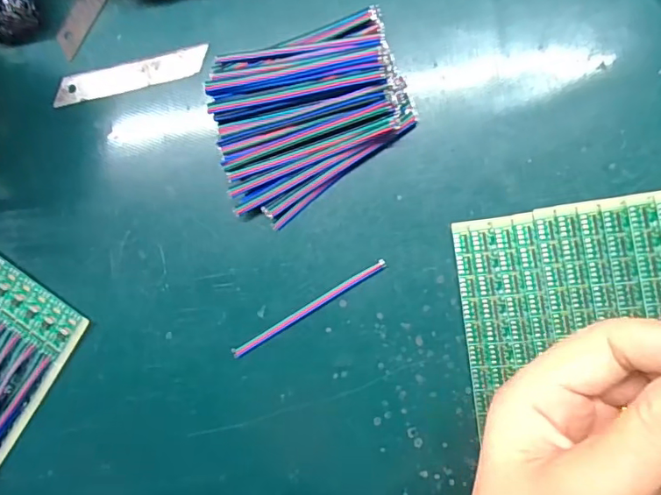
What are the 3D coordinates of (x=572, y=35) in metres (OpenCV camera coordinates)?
(0.131, -0.115, 0.278)

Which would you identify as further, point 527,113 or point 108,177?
point 108,177

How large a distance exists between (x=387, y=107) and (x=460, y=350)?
0.135 meters

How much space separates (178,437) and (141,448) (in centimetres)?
2.3

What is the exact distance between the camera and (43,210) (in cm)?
31.5

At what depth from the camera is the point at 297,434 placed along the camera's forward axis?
285mm

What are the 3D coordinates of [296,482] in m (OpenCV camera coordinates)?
(-0.019, 0.130, 0.284)

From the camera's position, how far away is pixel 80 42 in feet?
1.015

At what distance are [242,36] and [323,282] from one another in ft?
0.493

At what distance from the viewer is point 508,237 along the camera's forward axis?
10.60 inches

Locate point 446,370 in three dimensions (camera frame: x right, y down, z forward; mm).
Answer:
(63, 66, 277)

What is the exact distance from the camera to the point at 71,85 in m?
0.308

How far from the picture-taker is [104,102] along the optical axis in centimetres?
30.8

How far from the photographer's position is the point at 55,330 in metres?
0.298

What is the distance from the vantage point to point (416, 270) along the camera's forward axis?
0.283 meters

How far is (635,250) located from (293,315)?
6.95 inches

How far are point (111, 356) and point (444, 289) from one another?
19.6 centimetres

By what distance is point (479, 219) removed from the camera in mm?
276

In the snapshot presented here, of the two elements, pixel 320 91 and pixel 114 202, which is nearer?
pixel 320 91

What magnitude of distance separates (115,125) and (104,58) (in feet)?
0.136
